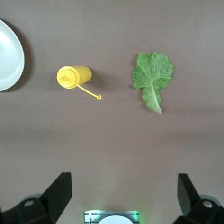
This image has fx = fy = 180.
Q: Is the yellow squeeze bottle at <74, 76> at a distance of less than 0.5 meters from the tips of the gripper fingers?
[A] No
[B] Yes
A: [B] Yes
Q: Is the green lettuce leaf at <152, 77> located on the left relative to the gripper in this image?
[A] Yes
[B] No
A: [B] No
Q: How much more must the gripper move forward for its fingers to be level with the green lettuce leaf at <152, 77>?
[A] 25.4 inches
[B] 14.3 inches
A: [B] 14.3 inches
